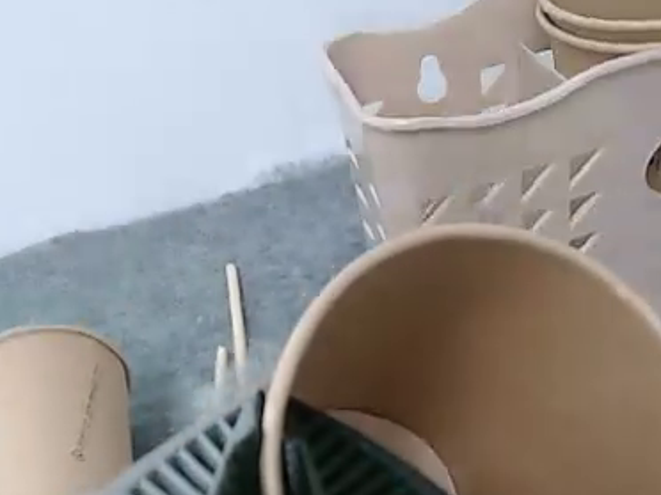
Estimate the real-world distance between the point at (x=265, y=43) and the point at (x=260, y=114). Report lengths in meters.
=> about 0.04 meters
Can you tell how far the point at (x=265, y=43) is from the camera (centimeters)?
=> about 48 centimeters
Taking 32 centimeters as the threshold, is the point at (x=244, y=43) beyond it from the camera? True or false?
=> true
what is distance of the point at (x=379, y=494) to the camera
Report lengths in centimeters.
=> about 10 centimeters
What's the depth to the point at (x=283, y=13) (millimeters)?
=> about 472 millimeters
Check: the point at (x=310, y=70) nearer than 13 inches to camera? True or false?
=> false
